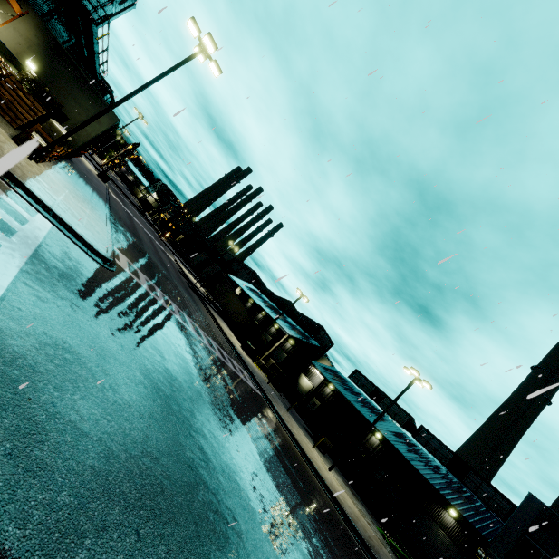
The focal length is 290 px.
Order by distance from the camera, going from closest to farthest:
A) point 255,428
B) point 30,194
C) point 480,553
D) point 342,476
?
point 30,194 → point 255,428 → point 480,553 → point 342,476

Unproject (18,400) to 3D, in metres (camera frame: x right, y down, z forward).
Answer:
(-3.43, 1.60, 3.86)

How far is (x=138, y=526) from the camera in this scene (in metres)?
3.98

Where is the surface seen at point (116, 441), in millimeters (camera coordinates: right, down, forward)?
(-2717, 2710, 4861)

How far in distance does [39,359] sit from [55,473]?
6.55 feet

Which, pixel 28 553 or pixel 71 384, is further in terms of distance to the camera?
pixel 71 384

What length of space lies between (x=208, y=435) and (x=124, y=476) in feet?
13.4

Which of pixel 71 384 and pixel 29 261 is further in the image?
pixel 29 261

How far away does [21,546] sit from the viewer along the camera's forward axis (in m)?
2.73

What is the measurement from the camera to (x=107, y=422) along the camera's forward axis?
16.5 ft

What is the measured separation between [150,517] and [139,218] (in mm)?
57814

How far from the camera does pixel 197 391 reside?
10.2m

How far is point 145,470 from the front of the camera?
4938 mm

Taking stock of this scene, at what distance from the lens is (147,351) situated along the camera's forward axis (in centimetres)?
895

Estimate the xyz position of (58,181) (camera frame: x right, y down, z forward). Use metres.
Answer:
(-11.18, -4.94, 14.87)

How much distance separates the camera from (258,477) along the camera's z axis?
9171mm

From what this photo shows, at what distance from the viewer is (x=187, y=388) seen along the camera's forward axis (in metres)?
9.65

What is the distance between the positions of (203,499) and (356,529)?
43.2ft

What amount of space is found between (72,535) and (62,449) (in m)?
1.07

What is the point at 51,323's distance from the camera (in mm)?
5765

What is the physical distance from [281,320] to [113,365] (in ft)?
120

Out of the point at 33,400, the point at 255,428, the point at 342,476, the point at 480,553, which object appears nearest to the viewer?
the point at 33,400

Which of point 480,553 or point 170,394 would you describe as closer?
point 170,394
